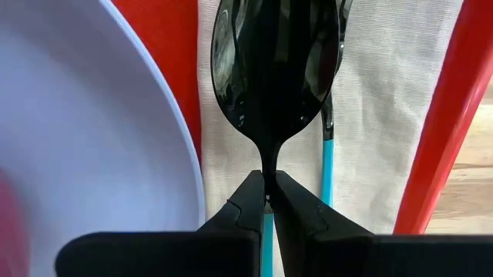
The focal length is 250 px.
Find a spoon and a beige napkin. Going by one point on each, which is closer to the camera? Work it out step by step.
Spoon: at (274, 51), depth ≈ 9.2 cm
Beige napkin: at (399, 29), depth ≈ 11.8 cm
Depths: 9.2 < 11.8
Closer to the camera: spoon
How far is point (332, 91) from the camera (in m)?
0.126
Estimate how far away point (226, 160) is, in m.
0.130
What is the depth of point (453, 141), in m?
0.140
